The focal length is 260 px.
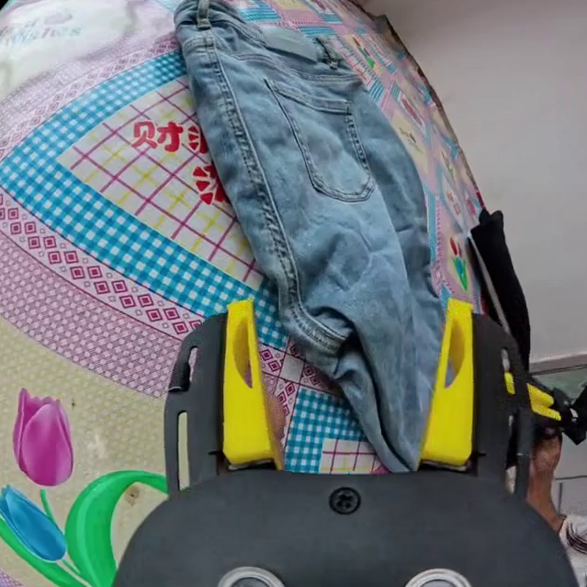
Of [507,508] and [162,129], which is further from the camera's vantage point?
[162,129]

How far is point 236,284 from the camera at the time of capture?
18.4cm

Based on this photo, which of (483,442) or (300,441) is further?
(300,441)

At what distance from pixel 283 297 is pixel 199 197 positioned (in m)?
0.095

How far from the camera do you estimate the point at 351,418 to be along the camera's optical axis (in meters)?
0.206

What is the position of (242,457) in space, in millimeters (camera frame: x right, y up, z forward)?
(-17, -46, 65)

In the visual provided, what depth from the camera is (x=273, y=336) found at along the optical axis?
190mm

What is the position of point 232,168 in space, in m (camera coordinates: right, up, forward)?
(-0.048, 0.090, 0.178)

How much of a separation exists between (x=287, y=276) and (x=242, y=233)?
0.052m

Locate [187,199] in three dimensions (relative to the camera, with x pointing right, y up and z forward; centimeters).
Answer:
(-7.7, 6.6, 17.4)

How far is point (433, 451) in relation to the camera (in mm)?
55

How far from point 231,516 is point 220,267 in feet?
0.508

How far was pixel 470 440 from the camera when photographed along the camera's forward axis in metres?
0.054

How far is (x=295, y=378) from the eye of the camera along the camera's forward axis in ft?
0.625

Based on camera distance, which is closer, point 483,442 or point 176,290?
point 483,442

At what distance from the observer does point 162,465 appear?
13.1 cm

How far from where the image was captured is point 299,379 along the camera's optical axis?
19.2cm

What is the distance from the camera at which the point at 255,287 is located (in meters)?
0.192

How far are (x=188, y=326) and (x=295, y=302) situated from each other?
73 mm

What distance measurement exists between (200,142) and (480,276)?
2.715 ft

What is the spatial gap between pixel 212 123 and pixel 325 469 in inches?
11.25

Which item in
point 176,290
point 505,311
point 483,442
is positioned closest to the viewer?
point 483,442

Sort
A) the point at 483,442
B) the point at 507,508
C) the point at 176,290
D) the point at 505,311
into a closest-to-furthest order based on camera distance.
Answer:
the point at 507,508 < the point at 483,442 < the point at 176,290 < the point at 505,311
